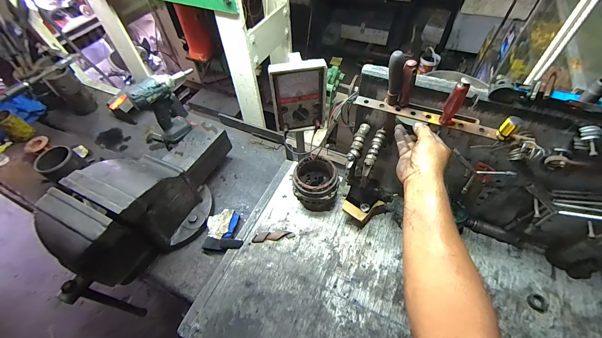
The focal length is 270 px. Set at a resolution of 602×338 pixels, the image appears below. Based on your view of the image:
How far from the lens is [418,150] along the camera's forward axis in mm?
469

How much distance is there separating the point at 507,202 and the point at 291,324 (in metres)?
0.595

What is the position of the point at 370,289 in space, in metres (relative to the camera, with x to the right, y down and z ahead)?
(0.173, 0.301, 0.666)

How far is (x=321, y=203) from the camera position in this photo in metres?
0.763

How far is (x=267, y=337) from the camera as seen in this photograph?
61.4 centimetres

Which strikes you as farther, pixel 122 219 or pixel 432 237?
pixel 122 219

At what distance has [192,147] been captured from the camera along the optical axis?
827mm

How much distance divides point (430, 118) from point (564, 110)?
0.201 metres

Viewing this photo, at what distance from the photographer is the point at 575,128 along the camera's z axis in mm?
455

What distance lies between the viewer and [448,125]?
0.520 metres

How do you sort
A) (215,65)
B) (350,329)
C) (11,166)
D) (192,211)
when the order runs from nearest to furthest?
(350,329) → (192,211) → (11,166) → (215,65)

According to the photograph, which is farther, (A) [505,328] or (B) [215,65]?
(B) [215,65]

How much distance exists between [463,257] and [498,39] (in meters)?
1.421

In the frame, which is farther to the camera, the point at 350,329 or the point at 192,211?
the point at 192,211

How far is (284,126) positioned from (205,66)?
220.1 cm

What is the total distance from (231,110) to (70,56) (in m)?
0.668

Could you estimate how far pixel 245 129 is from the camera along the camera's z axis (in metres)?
1.052

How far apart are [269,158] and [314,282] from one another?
47.0cm

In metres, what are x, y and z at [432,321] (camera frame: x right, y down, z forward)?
(0.170, 0.198, 0.347)

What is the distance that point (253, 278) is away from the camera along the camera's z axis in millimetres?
697

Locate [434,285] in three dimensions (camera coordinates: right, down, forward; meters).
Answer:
(0.180, 0.157, 0.361)

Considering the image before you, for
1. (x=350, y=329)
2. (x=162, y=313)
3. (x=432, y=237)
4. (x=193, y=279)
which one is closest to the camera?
(x=432, y=237)

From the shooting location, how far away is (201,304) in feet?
2.185
